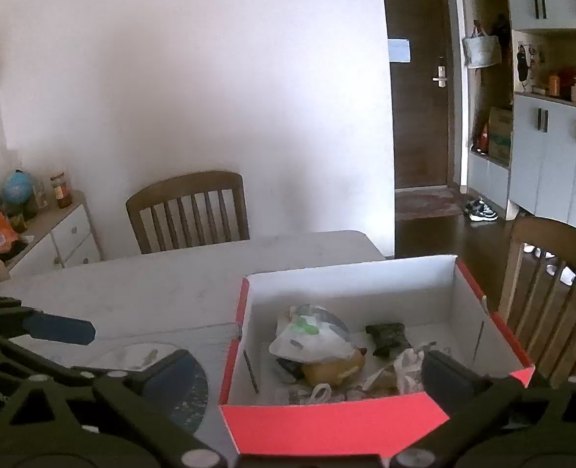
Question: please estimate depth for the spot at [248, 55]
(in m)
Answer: 1.238 metres

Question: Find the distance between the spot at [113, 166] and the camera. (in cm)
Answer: 136.3 centimetres

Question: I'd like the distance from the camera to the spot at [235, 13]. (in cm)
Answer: 116.5 centimetres

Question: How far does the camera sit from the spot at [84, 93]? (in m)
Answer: 1.226 metres

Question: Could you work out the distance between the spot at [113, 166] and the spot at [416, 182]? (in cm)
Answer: 267.3 centimetres

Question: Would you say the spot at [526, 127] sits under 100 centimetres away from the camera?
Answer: No

